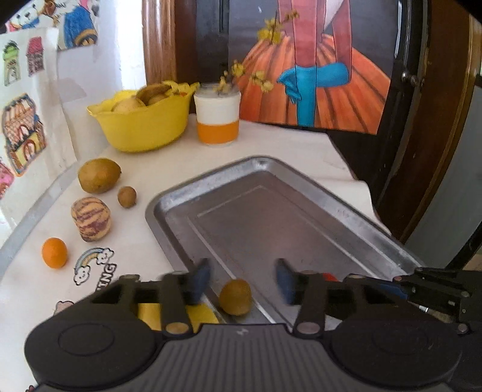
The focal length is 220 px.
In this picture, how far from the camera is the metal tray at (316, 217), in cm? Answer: 24.9
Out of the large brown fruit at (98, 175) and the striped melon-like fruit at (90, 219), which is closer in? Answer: striped melon-like fruit
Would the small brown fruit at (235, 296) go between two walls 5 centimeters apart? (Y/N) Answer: Y
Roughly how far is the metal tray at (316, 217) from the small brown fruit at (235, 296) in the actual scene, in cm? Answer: 14.3
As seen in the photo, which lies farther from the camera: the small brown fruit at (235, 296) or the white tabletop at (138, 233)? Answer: white tabletop
